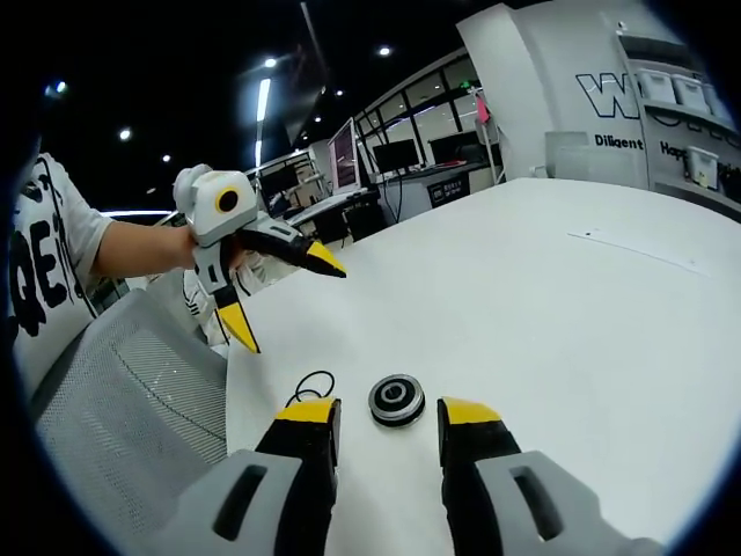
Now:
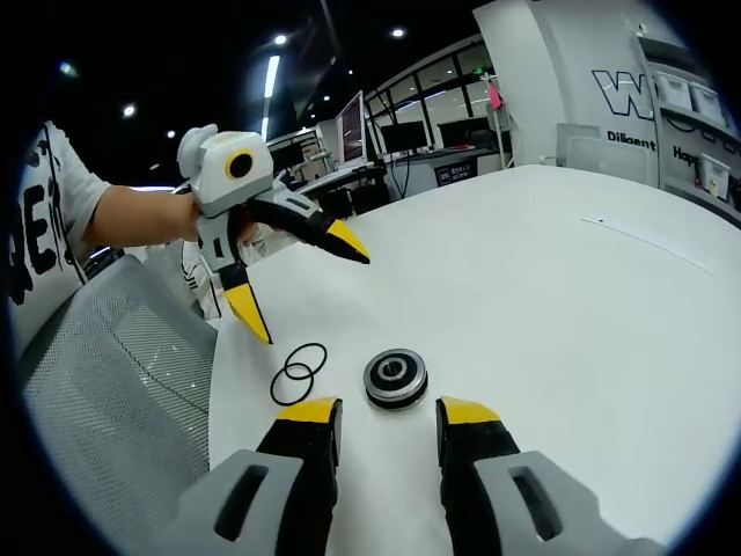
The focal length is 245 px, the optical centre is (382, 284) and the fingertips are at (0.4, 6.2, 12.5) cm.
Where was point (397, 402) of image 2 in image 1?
[399, 421]
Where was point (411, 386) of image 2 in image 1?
[410, 406]
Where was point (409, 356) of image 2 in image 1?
[407, 380]
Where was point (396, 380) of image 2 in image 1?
[397, 402]
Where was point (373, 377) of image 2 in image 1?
[377, 400]
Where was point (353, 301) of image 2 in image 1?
[354, 328]
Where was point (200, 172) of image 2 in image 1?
[194, 207]
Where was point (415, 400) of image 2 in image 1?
[414, 418]
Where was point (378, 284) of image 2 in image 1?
[375, 310]
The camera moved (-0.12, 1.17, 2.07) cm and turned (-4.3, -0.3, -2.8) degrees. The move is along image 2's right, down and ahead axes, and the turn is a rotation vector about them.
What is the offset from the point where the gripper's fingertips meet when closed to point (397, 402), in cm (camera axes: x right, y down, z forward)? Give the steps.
In image 1: (399, 421)
Lens distortion: too large to triangulate
Depth ≈ 13.9 cm
Right of the camera ≈ 0.9 cm
Down from the camera ≈ 7.3 cm
From the fingertips = (right, down, depth) - fingertips = (0.9, 7.3, 13.9) - (0.4, 6.2, 12.5) = (0.5, 1.1, 1.4) cm
Between the fingers? maybe
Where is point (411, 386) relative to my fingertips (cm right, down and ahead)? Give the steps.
In image 1: (410, 406)
Lens distortion: small
Without the rotation = (410, 406) rotated by (4.3, 0.3, 2.8) degrees = (405, 385)
Parallax in x = 405 - 411 = -6 px, too small to triangulate
Depth ≈ 14.0 cm
Right of the camera ≈ 1.8 cm
Down from the camera ≈ 6.2 cm
From the fingertips = (right, down, depth) - fingertips = (1.8, 6.2, 14.0) - (0.4, 6.2, 12.5) = (1.4, 0.0, 1.5) cm
Between the fingers? maybe
